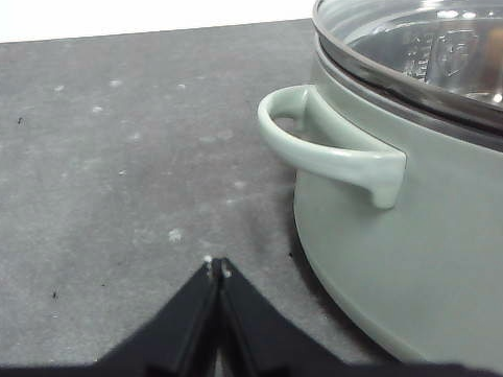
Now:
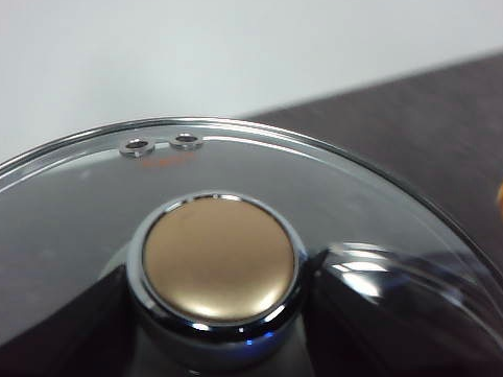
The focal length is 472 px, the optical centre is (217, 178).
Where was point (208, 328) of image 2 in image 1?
moved
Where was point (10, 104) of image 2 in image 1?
out of view
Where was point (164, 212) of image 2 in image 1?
moved
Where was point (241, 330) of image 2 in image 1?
moved
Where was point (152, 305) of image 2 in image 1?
moved
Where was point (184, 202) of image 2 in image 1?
moved
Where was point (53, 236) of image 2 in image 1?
out of view
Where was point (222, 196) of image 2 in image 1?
moved
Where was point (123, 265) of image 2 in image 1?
moved
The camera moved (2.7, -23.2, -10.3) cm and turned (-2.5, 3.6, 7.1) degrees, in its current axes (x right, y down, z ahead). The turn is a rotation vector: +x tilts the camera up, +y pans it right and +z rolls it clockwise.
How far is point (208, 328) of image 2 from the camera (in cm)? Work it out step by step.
Same point in image 1: it moved, so can't triangulate
Depth by eye ≈ 9.7 cm
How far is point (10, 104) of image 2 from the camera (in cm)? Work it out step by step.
Same point in image 1: out of view, so can't triangulate
Depth by eye ≈ 67.9 cm
